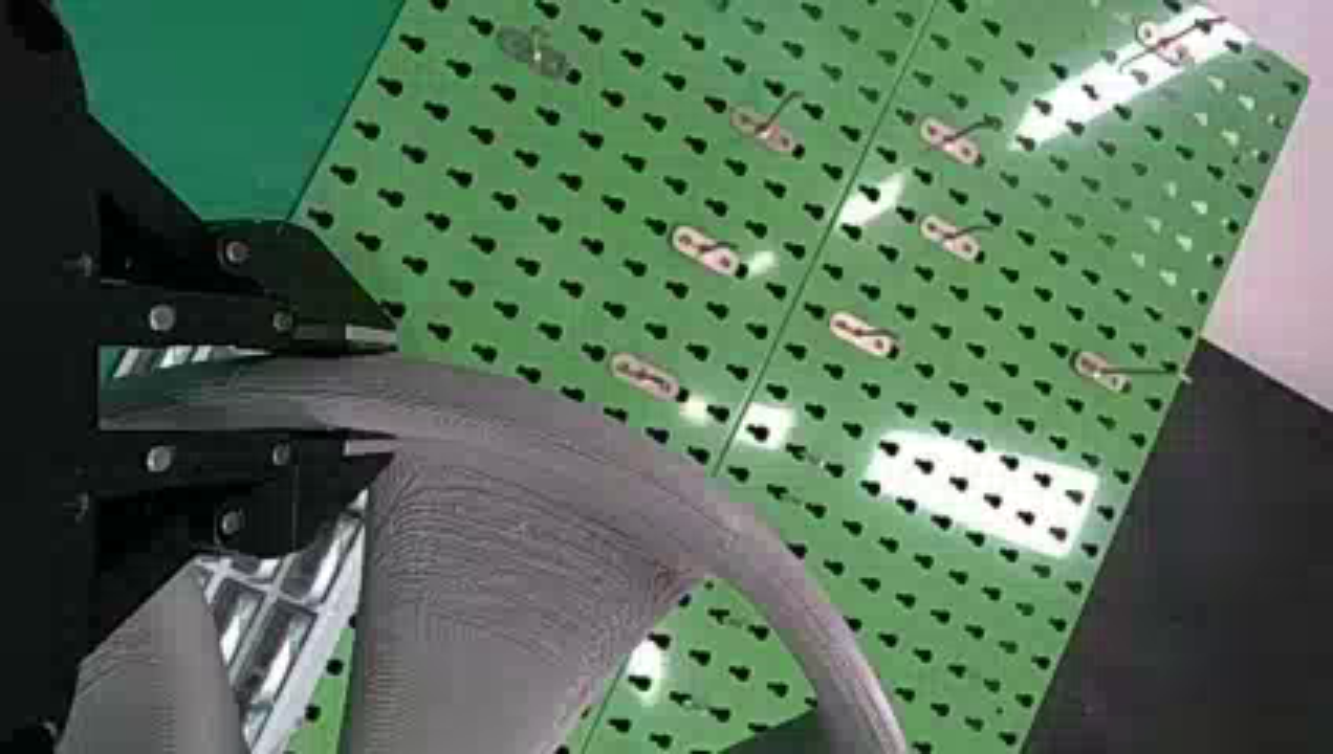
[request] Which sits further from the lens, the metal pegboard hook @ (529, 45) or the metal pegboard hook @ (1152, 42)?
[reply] the metal pegboard hook @ (1152, 42)
